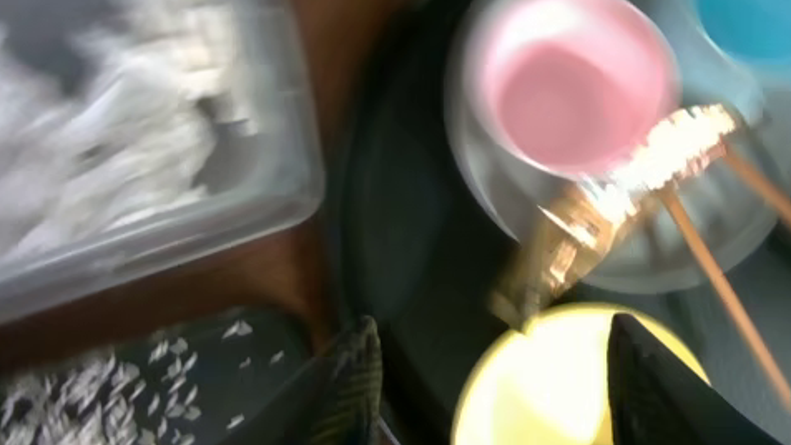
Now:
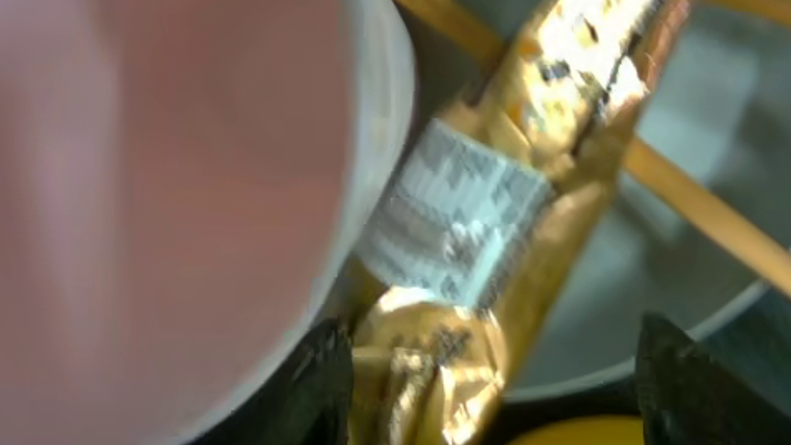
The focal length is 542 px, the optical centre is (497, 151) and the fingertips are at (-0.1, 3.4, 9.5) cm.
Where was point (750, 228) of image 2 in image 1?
[708, 255]
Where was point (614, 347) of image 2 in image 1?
[629, 282]
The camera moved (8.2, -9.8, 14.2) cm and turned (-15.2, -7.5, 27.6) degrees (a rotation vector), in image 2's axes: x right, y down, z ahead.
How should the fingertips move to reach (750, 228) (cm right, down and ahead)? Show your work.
In image 1: (708, 255)
Lens distortion: small
Without the rotation = (708, 255) rotated by (15.2, 7.5, -27.6) degrees = (786, -18)
Disparity in y = -18 - 228 = -246 px
Pixels from centre = -18 - 151 = -169 px
Depth = (focal length · move down - pixels from centre · move ahead) / disparity = (542 · (-9.8) - (-169) · 14.2) / (-246) = (-5311.6 - (-2399.8)) / (-246) = -2911.8 / (-246) = 11.8 cm
Right of the camera = (x - centre x) · depth / focal length = (750 - 497) · 11.8 / 542 = 5.5 cm
Down from the camera = (y - centre y) · depth / focal length = (228 - 151) · 11.8 / 542 = 1.7 cm
Offset = (right, down, depth) - fingertips = (5.5, 1.7, 11.8) - (-0.1, 3.4, 9.5) = (5.6, -1.7, 2.3) cm
Would closing now pinch that exact spot? no
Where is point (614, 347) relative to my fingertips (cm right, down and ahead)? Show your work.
In image 1: (629, 282)
Lens distortion: small
Without the rotation = (629, 282) rotated by (15.2, 7.5, -27.6) degrees = (716, 48)
Disparity in y = 48 - 347 = -299 px
Pixels from centre = 48 - 151 = -103 px
Depth = (focal length · move down - pixels from centre · move ahead) / disparity = (542 · (-9.8) - (-103) · 14.2) / (-299) = (-5311.6 - (-1462.6)) / (-299) = -3849 / (-299) = 12.9 cm
Right of the camera = (x - centre x) · depth / focal length = (614 - 497) · 12.9 / 542 = 2.8 cm
Down from the camera = (y - centre y) · depth / focal length = (347 - 151) · 12.9 / 542 = 4.7 cm
Offset = (right, down, depth) - fingertips = (2.8, 4.7, 12.9) - (-0.1, 3.4, 9.5) = (2.9, 1.3, 3.4) cm
Would closing now pinch that exact spot? no
